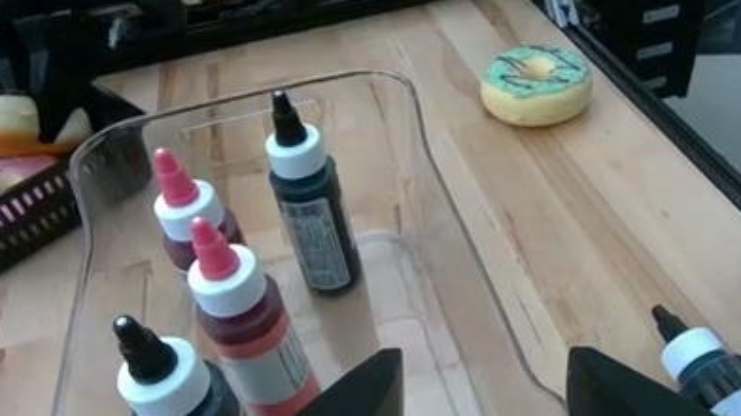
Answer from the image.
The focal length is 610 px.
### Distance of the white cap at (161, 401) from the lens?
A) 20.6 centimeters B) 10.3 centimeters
A)

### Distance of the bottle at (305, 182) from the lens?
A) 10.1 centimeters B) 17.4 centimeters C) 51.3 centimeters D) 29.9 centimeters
D)

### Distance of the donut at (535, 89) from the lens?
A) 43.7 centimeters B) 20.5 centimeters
A)

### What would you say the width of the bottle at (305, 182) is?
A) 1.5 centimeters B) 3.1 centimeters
B)

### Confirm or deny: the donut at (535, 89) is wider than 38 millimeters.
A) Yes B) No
A)

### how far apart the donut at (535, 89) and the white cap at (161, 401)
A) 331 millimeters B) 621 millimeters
A)

